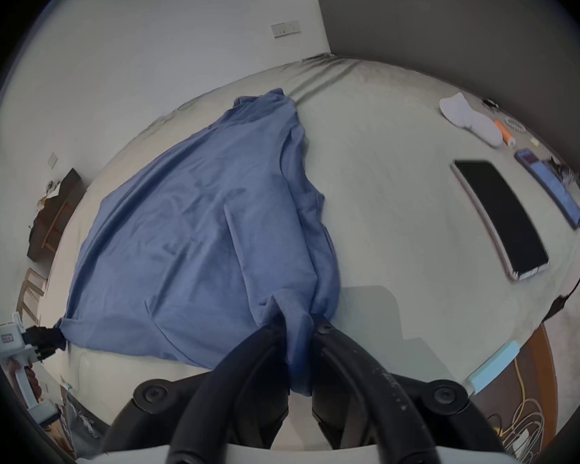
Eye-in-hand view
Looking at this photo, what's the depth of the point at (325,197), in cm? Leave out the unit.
19.4
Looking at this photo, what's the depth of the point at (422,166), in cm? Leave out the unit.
18.3
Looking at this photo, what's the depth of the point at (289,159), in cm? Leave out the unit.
22.8
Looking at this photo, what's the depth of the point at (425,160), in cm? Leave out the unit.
18.7
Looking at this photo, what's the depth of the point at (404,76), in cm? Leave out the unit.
39.6
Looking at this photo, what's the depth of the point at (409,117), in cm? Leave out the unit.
24.8
